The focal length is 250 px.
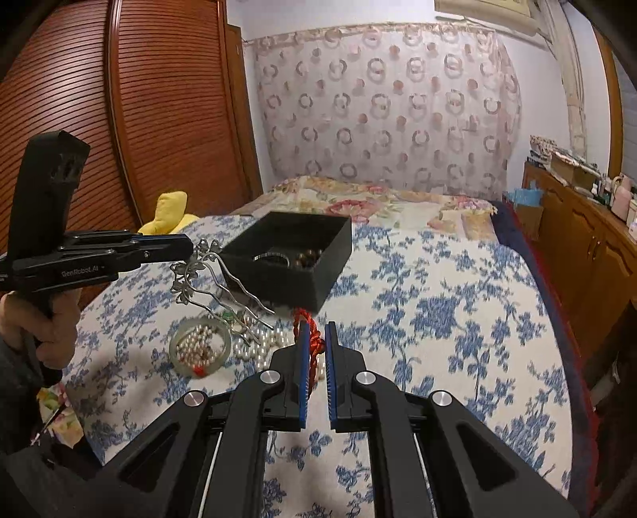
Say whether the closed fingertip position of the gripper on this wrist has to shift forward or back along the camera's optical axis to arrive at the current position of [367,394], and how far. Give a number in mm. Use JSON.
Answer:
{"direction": "back", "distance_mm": 57}

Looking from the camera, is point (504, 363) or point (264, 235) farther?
point (264, 235)

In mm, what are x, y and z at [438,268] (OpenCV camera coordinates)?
(162, -1, 301)

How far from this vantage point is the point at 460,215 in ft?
3.410

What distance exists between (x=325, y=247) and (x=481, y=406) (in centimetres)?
28.1

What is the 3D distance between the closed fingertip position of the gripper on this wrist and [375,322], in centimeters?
12.8

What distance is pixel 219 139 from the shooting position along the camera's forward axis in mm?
1117

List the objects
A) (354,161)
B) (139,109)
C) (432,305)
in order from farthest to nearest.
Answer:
(354,161) > (139,109) > (432,305)

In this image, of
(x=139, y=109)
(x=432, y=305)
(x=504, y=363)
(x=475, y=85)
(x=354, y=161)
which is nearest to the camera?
(x=504, y=363)

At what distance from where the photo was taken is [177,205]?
67.9cm

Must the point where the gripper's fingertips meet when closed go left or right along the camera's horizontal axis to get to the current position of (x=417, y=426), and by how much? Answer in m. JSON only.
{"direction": "right", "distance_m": 0.031}

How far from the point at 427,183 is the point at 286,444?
7.096ft

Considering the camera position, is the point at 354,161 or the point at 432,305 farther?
the point at 354,161

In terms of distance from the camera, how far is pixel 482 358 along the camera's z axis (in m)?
0.183

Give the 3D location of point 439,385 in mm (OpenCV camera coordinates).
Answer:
(103, 99, 173)

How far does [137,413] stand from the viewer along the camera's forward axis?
6.32 inches

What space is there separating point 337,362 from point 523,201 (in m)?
1.888

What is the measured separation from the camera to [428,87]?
1.391 meters

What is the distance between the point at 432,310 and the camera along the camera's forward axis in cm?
24.4

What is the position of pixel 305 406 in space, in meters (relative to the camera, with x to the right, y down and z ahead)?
(-0.004, 0.046, 0.073)

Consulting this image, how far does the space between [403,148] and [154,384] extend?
7.020 feet

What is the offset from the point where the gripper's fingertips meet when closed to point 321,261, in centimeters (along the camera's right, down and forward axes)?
(0.3, -4.4, 11.6)

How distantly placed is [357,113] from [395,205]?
1.113m

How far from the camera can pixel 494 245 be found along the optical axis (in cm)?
33.2

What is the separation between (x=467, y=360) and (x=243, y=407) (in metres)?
0.207

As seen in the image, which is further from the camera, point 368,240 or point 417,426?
point 368,240

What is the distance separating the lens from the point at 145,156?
0.737m
